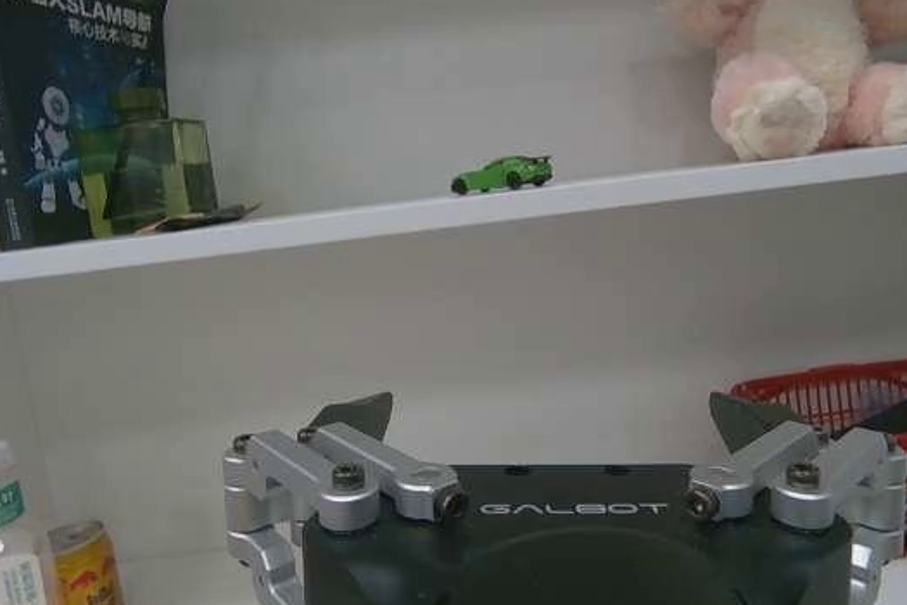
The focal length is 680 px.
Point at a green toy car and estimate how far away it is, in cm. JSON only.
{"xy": [500, 175], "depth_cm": 50.7}
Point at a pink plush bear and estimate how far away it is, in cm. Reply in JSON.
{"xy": [819, 16], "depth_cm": 55.1}
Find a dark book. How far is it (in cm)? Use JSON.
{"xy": [76, 59], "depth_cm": 55.4}
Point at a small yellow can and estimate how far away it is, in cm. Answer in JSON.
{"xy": [83, 581], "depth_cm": 57.2}
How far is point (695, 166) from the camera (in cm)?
69.0
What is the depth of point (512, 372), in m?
0.707
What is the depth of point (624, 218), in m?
0.694
